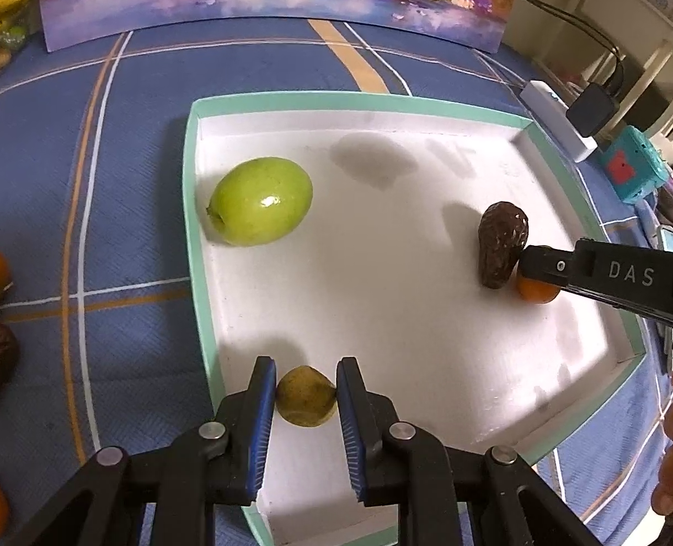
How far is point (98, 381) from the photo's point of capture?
0.117 m

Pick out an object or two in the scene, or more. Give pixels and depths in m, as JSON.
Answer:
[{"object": "white tray", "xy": [406, 110], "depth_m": 0.217}, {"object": "green apple", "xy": [261, 201], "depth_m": 0.137}, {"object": "small yellow-green fruit", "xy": [305, 396], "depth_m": 0.114}]

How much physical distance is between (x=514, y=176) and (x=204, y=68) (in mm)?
268

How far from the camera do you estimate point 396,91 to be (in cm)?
24.8

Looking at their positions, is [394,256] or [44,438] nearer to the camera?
[44,438]

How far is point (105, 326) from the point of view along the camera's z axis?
12.8cm

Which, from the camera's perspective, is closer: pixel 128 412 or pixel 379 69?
pixel 128 412

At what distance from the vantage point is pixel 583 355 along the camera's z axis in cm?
19.4

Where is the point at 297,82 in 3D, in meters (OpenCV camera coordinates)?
(-0.026, -0.144, 0.225)

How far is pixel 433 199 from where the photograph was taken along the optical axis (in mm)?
209

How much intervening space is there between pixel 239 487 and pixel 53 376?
0.121 metres

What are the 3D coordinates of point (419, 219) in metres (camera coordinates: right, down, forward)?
(0.050, -0.032, 0.199)

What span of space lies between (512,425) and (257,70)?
0.974 ft

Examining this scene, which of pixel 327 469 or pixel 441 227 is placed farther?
pixel 441 227

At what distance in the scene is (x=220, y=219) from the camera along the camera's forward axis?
135mm

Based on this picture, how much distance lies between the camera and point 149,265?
0.147 m

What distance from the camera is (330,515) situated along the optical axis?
119 millimetres

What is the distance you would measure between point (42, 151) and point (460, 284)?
283mm
